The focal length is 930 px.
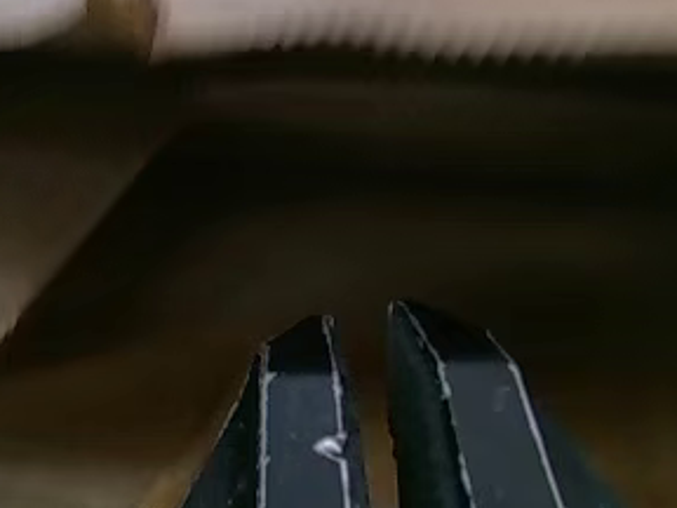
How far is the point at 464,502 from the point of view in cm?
6.5

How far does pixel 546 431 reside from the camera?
0.07m

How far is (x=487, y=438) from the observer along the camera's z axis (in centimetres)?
7.0

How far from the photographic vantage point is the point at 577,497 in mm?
67

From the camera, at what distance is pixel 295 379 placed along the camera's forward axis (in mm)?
76

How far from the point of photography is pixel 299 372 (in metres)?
0.08
